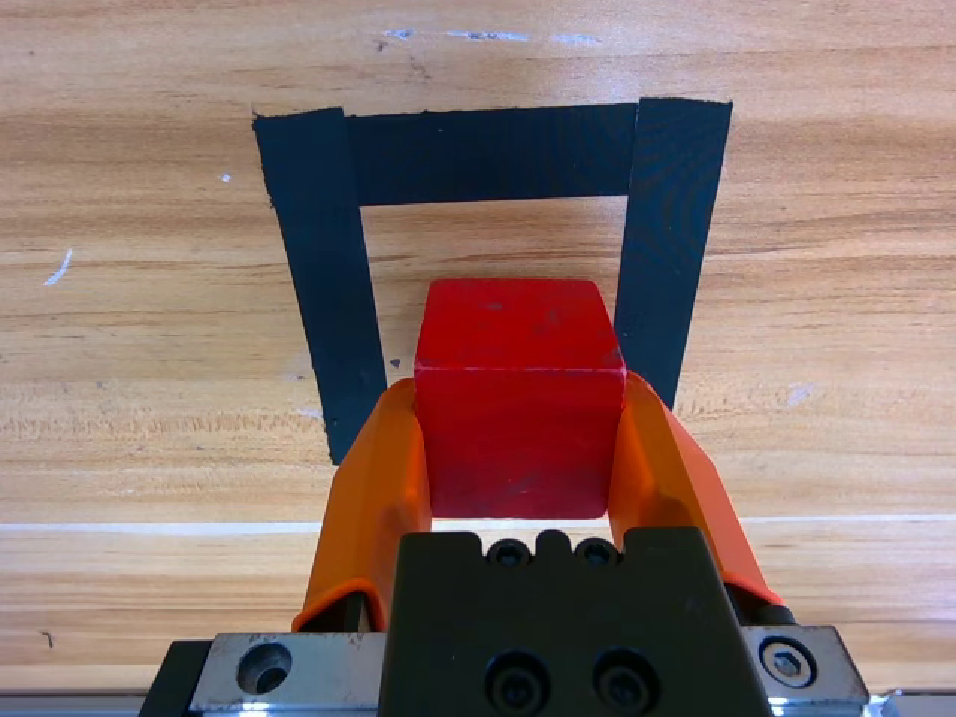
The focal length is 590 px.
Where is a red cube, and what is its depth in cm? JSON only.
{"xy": [519, 365], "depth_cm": 10.9}
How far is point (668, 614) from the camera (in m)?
0.07
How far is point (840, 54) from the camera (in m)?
0.12
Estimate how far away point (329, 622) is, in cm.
8.1
